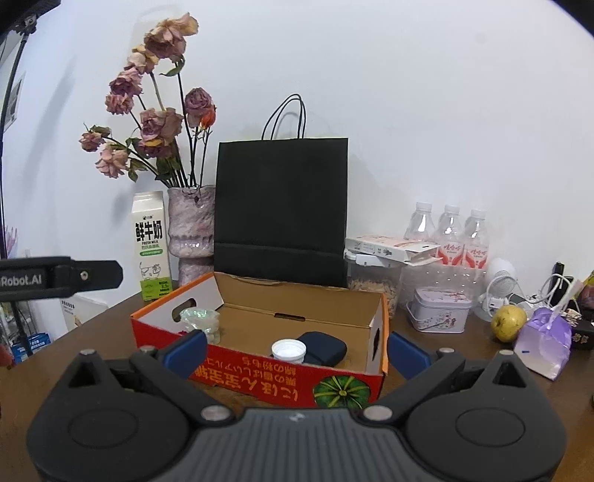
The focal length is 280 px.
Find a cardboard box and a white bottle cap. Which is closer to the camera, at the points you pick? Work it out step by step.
Cardboard box: pixel (258, 312), depth ~ 52.8 cm
White bottle cap: pixel (289, 350), depth ~ 32.2 cm
Compare the depths: 32.2 < 52.8
Answer: white bottle cap
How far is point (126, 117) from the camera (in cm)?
63.0
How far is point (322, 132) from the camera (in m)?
0.54
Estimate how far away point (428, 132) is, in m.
0.49
